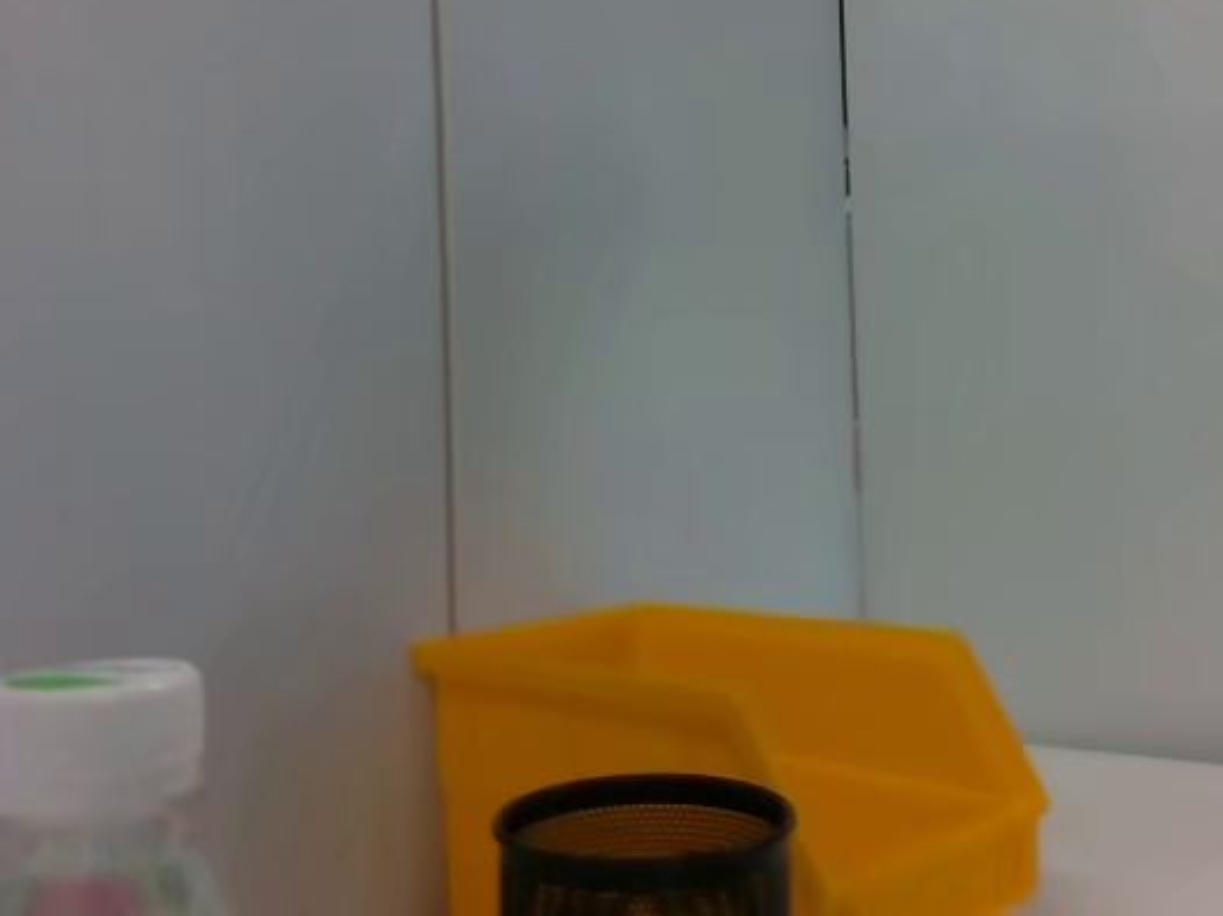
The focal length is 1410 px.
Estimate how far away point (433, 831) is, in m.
0.603
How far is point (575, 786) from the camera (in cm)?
42.2
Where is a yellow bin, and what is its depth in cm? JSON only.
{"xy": [875, 724], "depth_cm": 59.0}
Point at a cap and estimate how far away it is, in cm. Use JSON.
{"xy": [96, 740], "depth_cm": 20.4}
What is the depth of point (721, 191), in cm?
82.4
